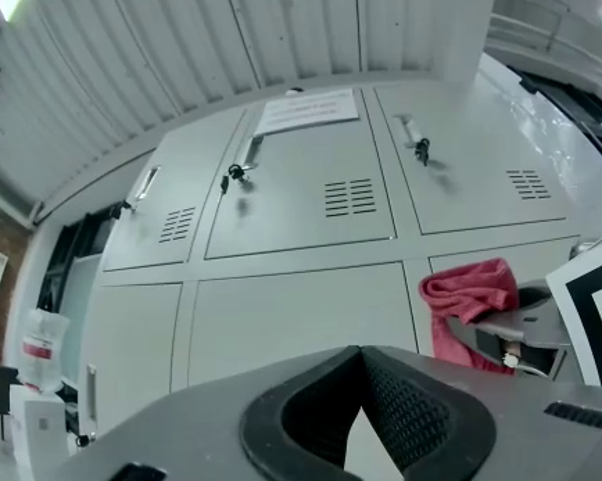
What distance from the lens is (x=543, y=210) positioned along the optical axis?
172mm

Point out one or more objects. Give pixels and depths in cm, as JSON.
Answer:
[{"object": "cloth", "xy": [470, 295], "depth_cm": 11.3}]

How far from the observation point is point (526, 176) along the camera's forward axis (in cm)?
20.2

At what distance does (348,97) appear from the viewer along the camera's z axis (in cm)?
40.4

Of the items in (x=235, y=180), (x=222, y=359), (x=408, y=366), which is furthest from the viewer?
(x=235, y=180)

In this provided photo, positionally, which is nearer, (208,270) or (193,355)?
(193,355)

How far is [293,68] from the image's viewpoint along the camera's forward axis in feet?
3.990

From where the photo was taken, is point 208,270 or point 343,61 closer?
point 208,270

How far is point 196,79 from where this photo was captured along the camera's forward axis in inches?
50.76

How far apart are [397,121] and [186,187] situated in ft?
1.364

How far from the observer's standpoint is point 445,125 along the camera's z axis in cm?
29.6

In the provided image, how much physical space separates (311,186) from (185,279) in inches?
8.68

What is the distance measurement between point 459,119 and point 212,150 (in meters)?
0.509

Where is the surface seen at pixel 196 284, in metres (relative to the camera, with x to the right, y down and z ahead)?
(-0.141, 0.058, 0.277)

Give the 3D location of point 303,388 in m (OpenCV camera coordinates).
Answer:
(-0.002, 0.053, 0.067)

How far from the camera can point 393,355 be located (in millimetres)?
86

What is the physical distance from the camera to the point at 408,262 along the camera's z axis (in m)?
0.207

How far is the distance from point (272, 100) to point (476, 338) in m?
0.604
